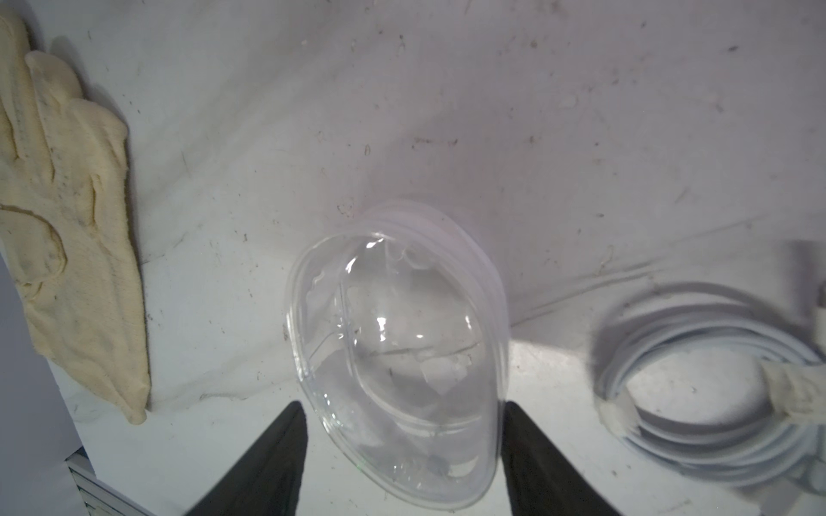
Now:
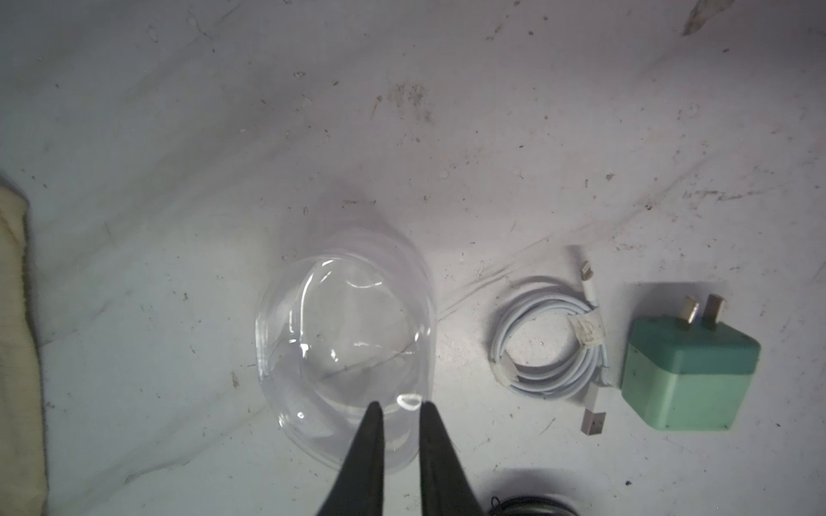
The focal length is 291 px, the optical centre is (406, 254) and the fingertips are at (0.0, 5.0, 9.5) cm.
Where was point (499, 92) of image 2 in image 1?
out of view
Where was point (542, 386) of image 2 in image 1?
[681, 453]
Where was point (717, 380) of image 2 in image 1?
out of view
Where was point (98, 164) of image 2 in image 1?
[176, 86]
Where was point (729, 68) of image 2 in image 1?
out of view
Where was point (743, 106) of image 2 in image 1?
out of view
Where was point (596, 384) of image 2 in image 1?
[794, 484]
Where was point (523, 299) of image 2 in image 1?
[674, 316]
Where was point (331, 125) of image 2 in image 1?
[408, 28]
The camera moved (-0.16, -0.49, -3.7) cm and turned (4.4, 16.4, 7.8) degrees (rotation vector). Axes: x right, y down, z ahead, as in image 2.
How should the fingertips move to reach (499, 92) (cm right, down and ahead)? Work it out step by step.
Match in image 1: out of view, so can't triangulate
Depth by eye ~ 12.8 cm
Right of the camera ~ 4.1 cm
Down from the camera ~ -6.7 cm
Offset = (right, down, depth) - fingertips = (4.1, -6.7, 12.8) - (0.0, 5.0, 9.5) = (4.1, -11.7, 3.3) cm
Would closing now pinch that exact spot? no
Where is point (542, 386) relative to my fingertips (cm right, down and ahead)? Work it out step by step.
Match in image 1: (681, 453)
Lens distortion: small
Corrected for the turn = (681, 453) rotated by (-4.4, -16.4, -7.8) degrees = (582, 414)
Shift in x = 582 - 542 = 40 px
Pixels from centre = 582 - 406 = 176 px
Depth = (focal length * move right - pixels from centre * move ahead) / shift = (291 * (-0.16) - 176 * (-3.7)) / 40 = (-46.56 - (-651.2)) / 40 = 604.64 / 40 = 15.1 cm
Right of the camera ~ 7.1 cm
Down from the camera ~ 6.4 cm
Offset = (right, down, depth) - fingertips = (7.1, 6.4, 15.1) - (0.0, 5.0, 9.5) = (7.1, 1.4, 5.6) cm
Would closing now pinch that exact spot? no
